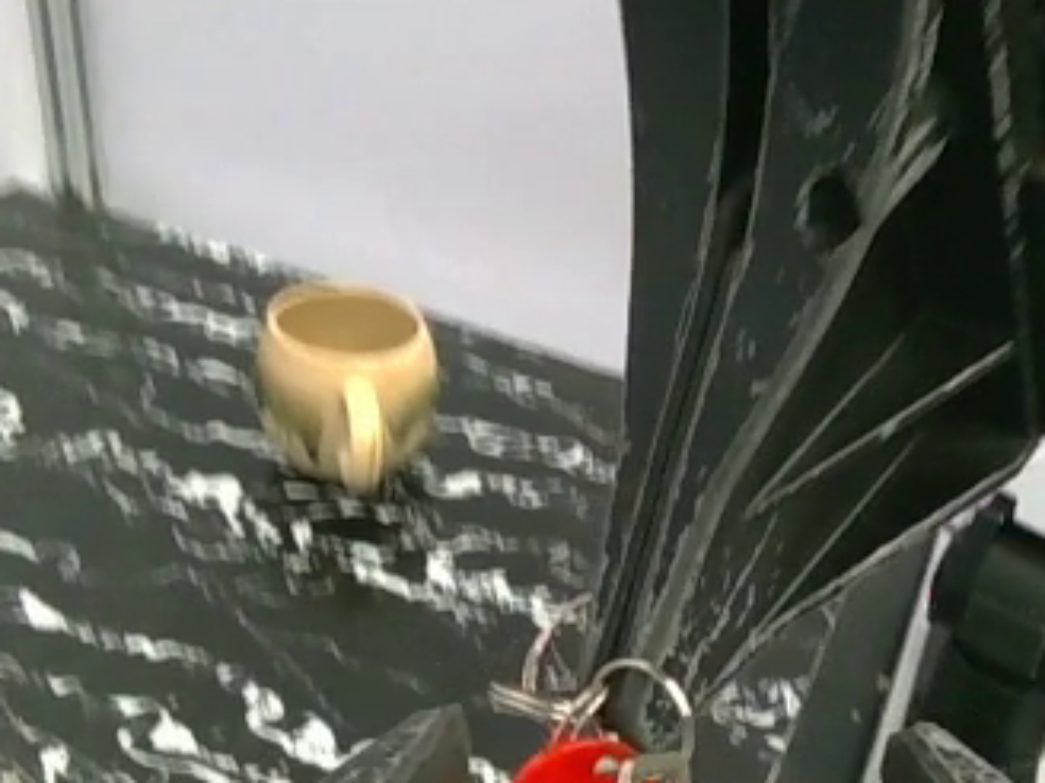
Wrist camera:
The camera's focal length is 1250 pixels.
> If I poke the tan mug located at (x=348, y=354) on its right side, will it slide toward the centre of the photo?
No.
> Which half, top or bottom, does the tan mug located at (x=348, y=354) occupy after the frame is given a three-quarter turn clockwise?
Bottom.
